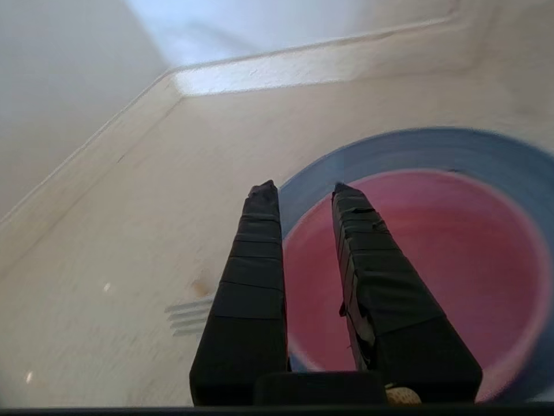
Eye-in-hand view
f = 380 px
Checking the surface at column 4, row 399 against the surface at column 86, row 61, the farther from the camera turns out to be the surface at column 86, row 61.
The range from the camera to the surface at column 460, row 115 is 31.4 centimetres.
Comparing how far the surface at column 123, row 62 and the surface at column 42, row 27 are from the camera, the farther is the surface at column 123, row 62.
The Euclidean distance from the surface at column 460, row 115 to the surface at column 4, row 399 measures 43.2 centimetres.
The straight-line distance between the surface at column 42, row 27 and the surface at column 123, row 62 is 11.2 centimetres.
